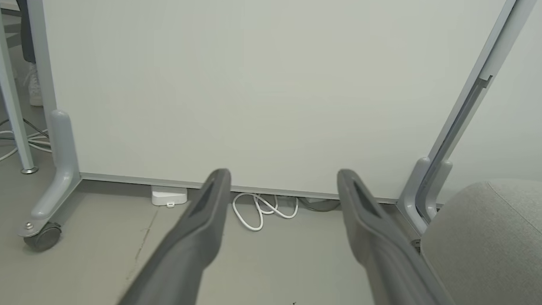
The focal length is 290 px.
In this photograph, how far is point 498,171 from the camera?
0.853m

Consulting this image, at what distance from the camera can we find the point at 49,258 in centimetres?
61.6

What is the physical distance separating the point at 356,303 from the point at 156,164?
59.0 centimetres

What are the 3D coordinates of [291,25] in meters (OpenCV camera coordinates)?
(0.045, -0.269, 0.605)

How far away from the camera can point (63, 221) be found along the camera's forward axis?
70.6cm

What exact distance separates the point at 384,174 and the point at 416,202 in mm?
178

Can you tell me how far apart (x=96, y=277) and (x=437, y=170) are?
3.001 feet

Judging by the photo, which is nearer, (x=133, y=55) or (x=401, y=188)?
(x=133, y=55)

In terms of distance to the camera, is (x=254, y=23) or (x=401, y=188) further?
(x=401, y=188)

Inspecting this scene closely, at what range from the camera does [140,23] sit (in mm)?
587

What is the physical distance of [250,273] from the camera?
2.159 ft

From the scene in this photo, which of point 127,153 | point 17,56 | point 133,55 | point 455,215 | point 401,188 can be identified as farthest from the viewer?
point 17,56

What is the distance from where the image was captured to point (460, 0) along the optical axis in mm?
598

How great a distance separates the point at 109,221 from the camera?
28.74 inches

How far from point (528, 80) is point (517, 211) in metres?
0.455

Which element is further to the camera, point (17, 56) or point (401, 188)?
point (17, 56)

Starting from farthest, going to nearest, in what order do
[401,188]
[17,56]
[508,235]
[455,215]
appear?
[17,56], [401,188], [455,215], [508,235]

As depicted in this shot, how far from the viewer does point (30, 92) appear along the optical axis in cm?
116.8

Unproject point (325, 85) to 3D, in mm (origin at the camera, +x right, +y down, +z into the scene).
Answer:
(130, -161, 677)

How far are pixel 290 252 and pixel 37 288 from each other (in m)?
0.525

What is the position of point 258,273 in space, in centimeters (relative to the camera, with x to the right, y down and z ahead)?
(-2.7, 28.1, 66.5)

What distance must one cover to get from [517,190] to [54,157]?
100.4 cm

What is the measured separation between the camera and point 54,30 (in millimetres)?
584
